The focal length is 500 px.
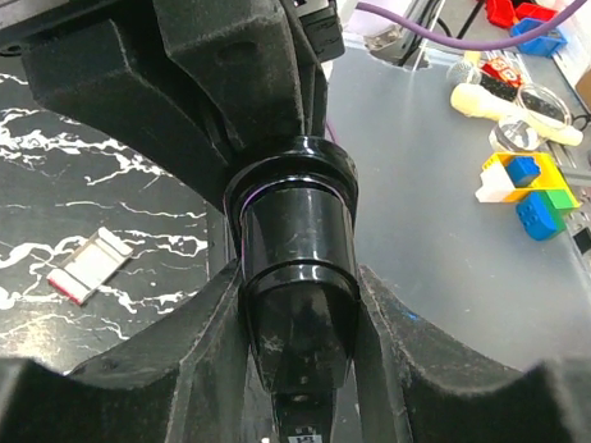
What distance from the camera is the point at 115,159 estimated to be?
551mm

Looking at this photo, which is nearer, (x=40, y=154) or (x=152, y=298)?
(x=152, y=298)

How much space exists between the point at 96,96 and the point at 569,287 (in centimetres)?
70.7

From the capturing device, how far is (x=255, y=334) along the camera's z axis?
8.9 centimetres

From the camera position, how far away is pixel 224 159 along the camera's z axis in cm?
13.2

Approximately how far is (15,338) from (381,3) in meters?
0.669

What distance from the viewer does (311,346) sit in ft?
0.412

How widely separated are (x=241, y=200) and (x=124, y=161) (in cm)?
45.6

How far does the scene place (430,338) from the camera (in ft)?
0.287

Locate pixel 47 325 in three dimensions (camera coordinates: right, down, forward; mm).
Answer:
(-215, 90, 439)

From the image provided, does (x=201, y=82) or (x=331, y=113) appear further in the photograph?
(x=331, y=113)

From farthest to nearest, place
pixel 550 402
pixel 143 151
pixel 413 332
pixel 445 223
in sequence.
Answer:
pixel 445 223
pixel 143 151
pixel 413 332
pixel 550 402

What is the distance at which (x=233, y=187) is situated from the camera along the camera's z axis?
0.437ft

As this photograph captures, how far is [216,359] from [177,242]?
0.456m

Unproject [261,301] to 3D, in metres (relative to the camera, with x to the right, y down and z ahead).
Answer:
(-0.007, 0.017, 0.107)

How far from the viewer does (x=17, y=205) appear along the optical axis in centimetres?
48.9

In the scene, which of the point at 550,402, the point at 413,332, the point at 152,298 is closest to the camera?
the point at 550,402

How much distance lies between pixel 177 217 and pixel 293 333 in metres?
0.433

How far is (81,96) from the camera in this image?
0.096 meters

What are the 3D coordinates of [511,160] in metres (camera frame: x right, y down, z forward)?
(0.313, -0.088, 0.717)

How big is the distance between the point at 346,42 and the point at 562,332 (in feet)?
1.725

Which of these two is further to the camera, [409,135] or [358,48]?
[358,48]

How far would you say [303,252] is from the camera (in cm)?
11.4
